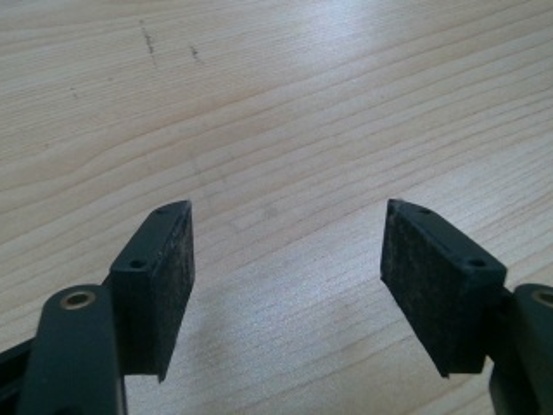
Question: From the camera, how far is the point at (x=377, y=286) in centimeters? Round it. Tell me briefly.
Answer: Roughly 14 centimeters from the viewpoint.

Question: depth from camera for the point at (x=524, y=218)
(Unit: centimeters) Round it. Tell me briefly.
Answer: Depth: 15 centimeters.

Question: Out of the point at (x=237, y=282) and the point at (x=313, y=85), which is closer in? Tell me briefly.
Answer: Closer: the point at (x=237, y=282)

